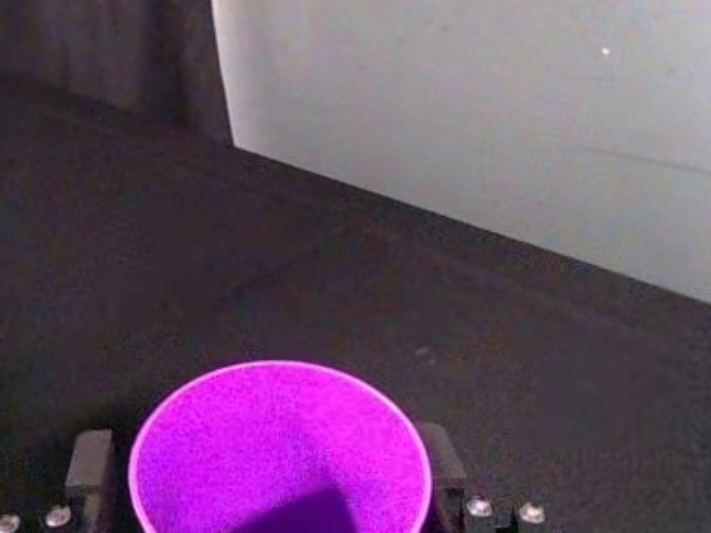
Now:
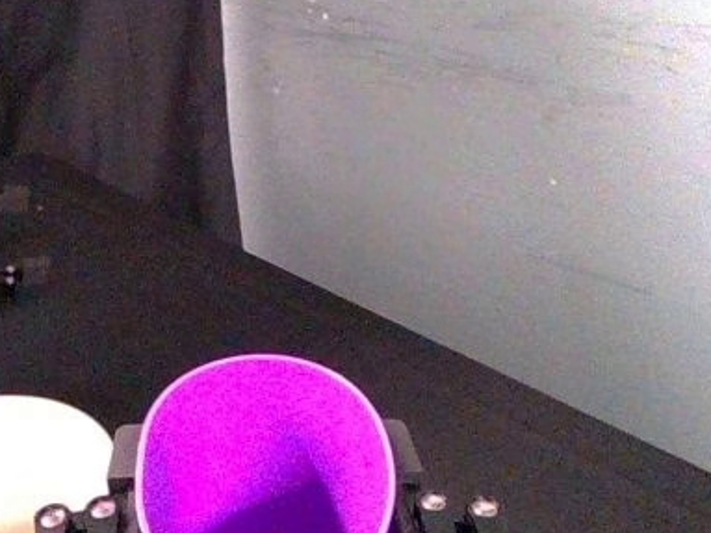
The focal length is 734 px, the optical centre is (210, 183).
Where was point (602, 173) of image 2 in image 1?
[667, 32]
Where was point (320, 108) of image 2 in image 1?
[319, 1]
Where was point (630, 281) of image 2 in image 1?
[705, 165]
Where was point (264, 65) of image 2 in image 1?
out of view
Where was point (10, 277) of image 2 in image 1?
out of view
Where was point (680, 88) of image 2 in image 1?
out of view
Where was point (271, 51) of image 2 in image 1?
out of view
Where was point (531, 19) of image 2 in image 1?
out of view
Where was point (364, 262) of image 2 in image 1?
[377, 179]
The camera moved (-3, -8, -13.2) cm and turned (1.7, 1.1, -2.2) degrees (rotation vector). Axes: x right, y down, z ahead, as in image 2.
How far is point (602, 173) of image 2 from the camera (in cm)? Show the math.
Match in image 1: (667, 32)
Lens distortion: small
With the camera's turn undone = (667, 32) rotated by (-1.7, -1.1, 2.2) degrees = (650, 73)
Disparity in y = 73 - 173 = -100 px
Pixels from centre = 73 - 183 = -110 px
Depth = (focal length · move down - pixels from centre · move ahead) / disparity = (734 · (-8) - (-110) · (-13.2)) / (-100) = (-5872 - 1452) / (-100) = -7324 / (-100) = 73.2 cm
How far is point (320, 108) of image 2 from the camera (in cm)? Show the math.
Match in image 1: (319, 1)
Lens distortion: small
With the camera's turn undone = (319, 1) rotated by (-1.7, -1.1, 2.2) degrees = (310, 28)
Disparity in y = 28 - 108 = -80 px
Pixels from centre = 28 - 183 = -155 px
Depth = (focal length · move down - pixels from centre · move ahead) / disparity = (734 · (-8) - (-155) · (-13.2)) / (-80) = (-5872 - 2046) / (-80) = -7918 / (-80) = 99.0 cm
